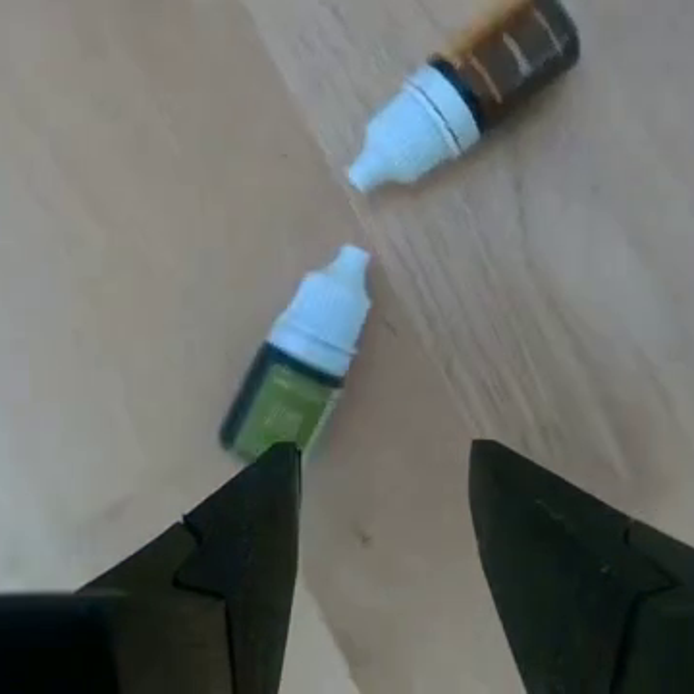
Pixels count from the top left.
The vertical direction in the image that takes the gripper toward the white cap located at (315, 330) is up.
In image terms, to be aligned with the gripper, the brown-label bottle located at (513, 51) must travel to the left.
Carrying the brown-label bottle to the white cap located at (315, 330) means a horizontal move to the left in the frame.
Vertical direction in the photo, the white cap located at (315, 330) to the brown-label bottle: up.
